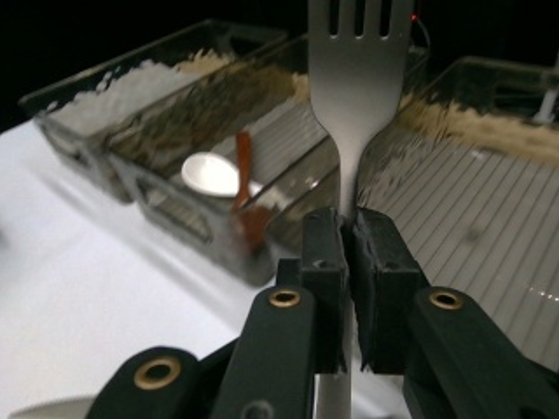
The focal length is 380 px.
Operator: From the viewpoint of this shot, is the brown utensil at (245, 178) under 5.9 inches away?
a) Yes
b) No
Robot: b) No
Operator: the camera and the white spoon at (208, 173) more than 30 inches apart?
a) No
b) Yes
Robot: a) No
Operator: Where along the depth axis is the metal fork at (357, 79), counting from the camera?
a) 1.8 inches
b) 5.5 inches
c) 3.1 inches
d) 9.5 inches
Robot: c) 3.1 inches
Operator: What's farther from the viewpoint: the surface at (4, 121) or the surface at (332, 88)?
a) the surface at (332, 88)
b) the surface at (4, 121)
Robot: b) the surface at (4, 121)
Operator: Are the camera and the surface at (96, 266) separated by more than 23 inches?
a) No
b) Yes
Robot: a) No
Operator: What's the distance to the surface at (13, 351) from the camera position?
a) 10.7 inches
b) 16.7 inches
Robot: a) 10.7 inches
Operator: what is distance of the surface at (184, 292) to the camera
a) 4.2 inches
b) 6.8 inches
c) 11.1 inches
Robot: c) 11.1 inches
Operator: what depth is the surface at (458, 219) at
a) 5.8 inches
b) 11.2 inches
Robot: b) 11.2 inches
